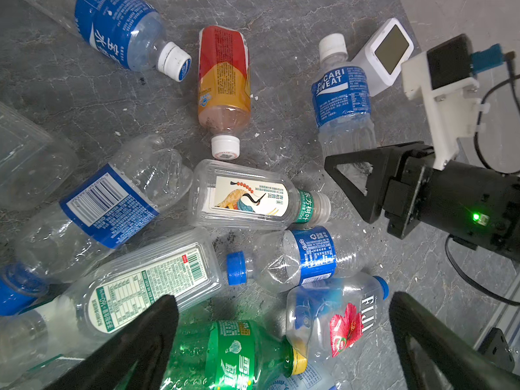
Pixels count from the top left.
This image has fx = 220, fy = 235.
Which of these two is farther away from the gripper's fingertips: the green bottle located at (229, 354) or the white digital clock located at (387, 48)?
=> The white digital clock
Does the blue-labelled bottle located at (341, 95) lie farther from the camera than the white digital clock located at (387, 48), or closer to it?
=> Closer
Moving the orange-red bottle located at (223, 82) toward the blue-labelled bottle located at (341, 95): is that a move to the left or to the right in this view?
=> Right
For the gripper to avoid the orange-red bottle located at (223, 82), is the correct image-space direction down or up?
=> Down
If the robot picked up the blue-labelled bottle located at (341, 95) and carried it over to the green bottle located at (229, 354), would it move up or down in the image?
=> Down
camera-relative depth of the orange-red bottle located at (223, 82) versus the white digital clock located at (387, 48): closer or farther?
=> Closer
